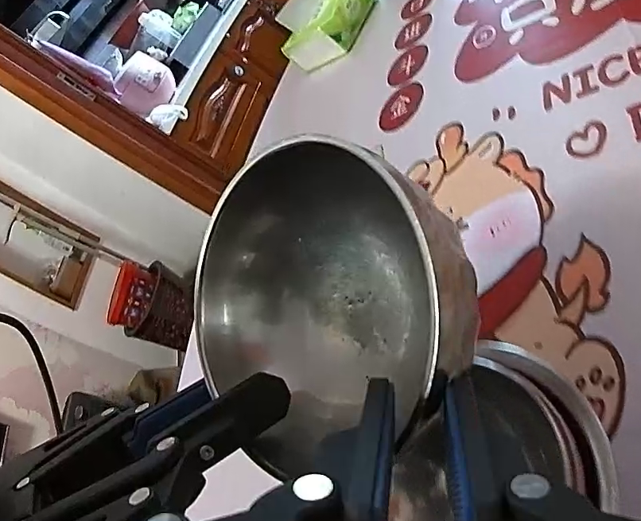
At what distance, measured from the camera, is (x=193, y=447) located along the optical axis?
0.466ft

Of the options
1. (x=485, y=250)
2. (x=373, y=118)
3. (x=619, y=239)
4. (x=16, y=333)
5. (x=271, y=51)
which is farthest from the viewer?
(x=271, y=51)

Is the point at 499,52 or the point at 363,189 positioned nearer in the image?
the point at 363,189

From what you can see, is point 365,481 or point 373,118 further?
point 373,118

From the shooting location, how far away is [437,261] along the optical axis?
0.12 meters

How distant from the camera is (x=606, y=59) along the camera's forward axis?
0.930 ft

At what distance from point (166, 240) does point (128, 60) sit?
0.65 meters

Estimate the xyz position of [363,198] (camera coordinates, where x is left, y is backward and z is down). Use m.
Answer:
(-0.014, -0.162, -0.021)

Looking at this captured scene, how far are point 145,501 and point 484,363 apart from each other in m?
0.14

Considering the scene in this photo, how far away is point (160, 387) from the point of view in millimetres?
1582

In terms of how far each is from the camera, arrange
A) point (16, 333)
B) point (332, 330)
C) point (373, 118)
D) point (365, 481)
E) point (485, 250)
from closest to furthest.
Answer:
point (365, 481)
point (332, 330)
point (485, 250)
point (373, 118)
point (16, 333)

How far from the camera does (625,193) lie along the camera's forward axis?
234mm

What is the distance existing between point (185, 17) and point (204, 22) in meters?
0.08

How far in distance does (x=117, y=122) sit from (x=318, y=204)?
4.256ft

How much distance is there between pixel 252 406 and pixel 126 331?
1.45 meters

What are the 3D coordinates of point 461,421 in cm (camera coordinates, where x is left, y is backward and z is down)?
(-3.0, -9.7, 3.5)

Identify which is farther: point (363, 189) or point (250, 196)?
point (250, 196)

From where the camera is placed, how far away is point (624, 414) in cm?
18.7

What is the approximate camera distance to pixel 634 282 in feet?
0.69

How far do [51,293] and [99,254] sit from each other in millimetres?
227

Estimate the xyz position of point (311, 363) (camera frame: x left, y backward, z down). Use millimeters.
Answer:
(4, -181, 38)

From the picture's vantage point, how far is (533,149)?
30.3 centimetres

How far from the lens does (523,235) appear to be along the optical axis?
28.0 centimetres
